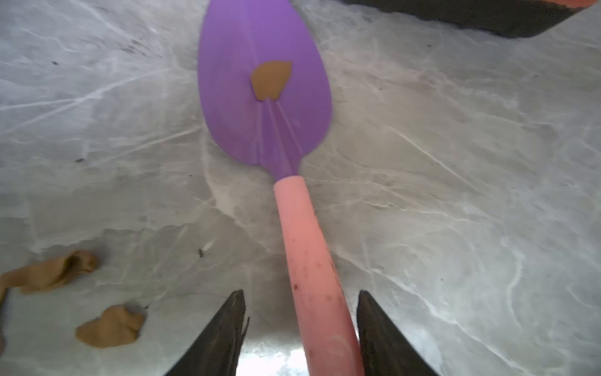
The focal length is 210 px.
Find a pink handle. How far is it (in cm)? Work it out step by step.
Position in the image: (302, 227)
Edges: (290, 285), (337, 273)
Size in pixels = sqrt((337 - 290)^2 + (285 - 273)^2) = 49 px
Real size ≈ 2.1 cm
Distance = focal length * real size / size in pixels = 210 * 2.1 / 49 = 9.0 cm
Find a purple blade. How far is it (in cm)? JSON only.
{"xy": [234, 65], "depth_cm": 12.2}
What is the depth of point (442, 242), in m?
0.12
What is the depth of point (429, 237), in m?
0.12
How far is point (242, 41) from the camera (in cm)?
12.3
